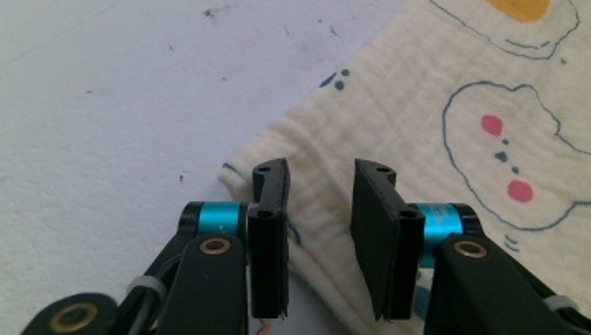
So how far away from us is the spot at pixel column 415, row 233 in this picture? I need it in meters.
0.072 m
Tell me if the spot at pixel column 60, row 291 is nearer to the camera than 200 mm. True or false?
true
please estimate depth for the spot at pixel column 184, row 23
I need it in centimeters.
16.6 cm
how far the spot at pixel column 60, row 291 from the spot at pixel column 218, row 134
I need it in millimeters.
71 mm
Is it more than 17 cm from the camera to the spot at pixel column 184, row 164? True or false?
false
